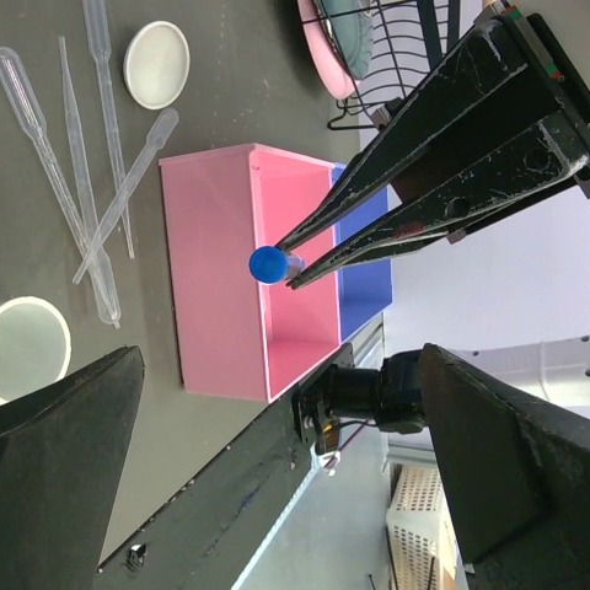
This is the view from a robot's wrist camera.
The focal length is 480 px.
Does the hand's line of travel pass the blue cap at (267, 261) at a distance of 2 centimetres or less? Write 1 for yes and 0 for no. 1
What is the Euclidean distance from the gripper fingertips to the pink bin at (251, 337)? The pink bin at (251, 337) is 16.7 centimetres away.
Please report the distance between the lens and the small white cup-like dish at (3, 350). Approximately 21.3 centimetres.
